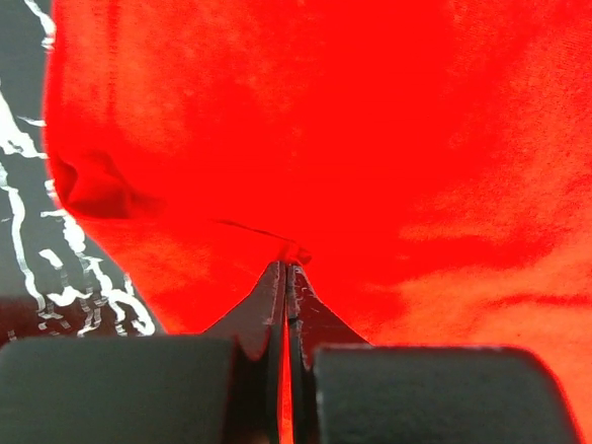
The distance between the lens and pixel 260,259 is 6.2 inches.
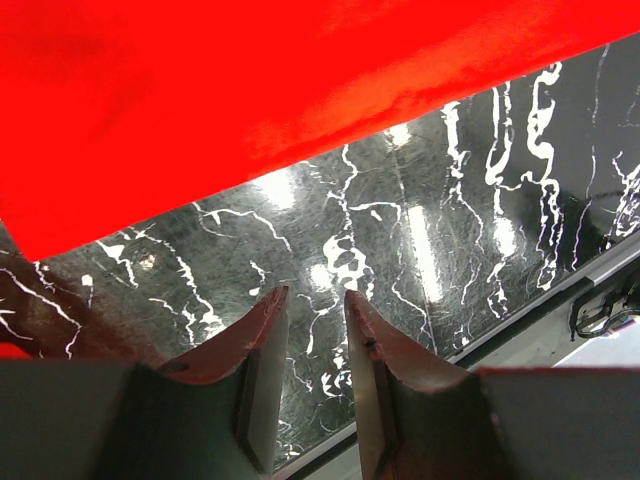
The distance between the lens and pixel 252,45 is 6.7 inches.
